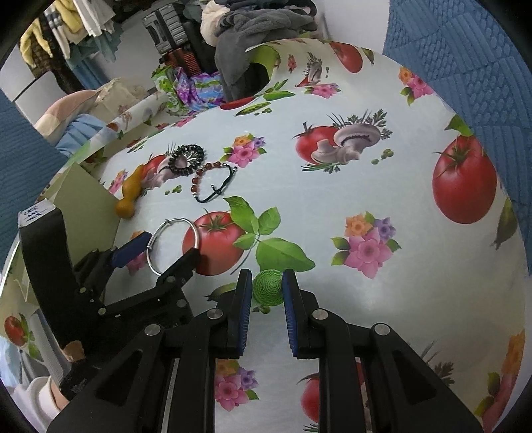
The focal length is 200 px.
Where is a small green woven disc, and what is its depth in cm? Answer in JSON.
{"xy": [268, 287], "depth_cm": 12.1}
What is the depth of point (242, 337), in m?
0.072
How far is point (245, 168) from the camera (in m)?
0.228
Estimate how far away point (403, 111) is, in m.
0.152
